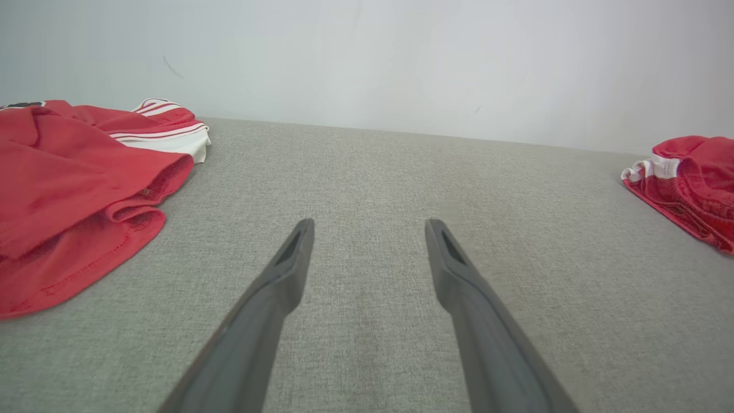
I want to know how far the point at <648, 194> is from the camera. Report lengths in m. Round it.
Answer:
Around 0.32 m.
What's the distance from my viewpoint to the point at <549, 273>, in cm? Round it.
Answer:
Around 21 cm.
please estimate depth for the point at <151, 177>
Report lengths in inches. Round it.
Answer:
Around 8 in.
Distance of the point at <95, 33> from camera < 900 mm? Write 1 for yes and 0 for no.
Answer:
1
